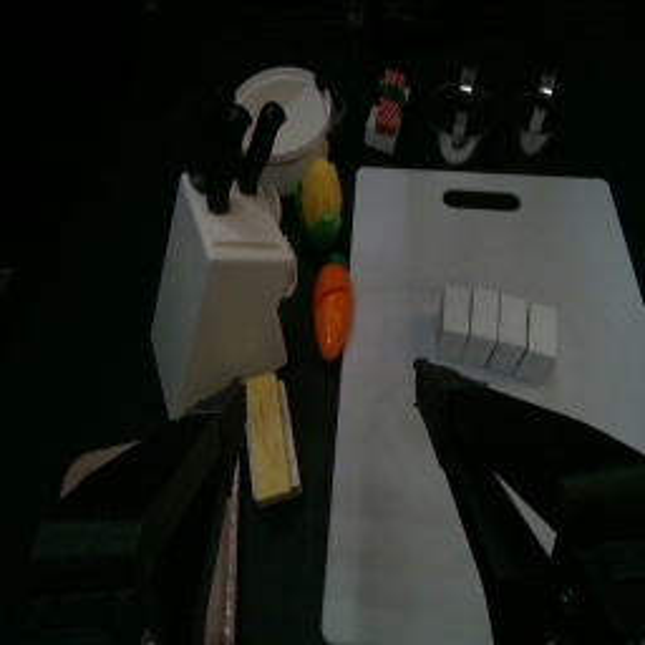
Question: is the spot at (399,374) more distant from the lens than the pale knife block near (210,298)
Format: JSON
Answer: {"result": true}

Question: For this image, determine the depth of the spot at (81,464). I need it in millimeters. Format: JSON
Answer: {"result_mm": 317}

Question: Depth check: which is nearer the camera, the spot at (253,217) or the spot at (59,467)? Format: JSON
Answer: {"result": "spot at (253,217)"}

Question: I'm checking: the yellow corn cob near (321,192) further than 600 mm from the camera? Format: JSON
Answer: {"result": false}

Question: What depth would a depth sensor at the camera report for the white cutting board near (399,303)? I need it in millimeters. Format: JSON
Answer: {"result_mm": 373}

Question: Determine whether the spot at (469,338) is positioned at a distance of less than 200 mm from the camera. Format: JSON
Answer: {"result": false}

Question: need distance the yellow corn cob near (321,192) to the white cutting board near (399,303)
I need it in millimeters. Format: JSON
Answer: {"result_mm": 107}

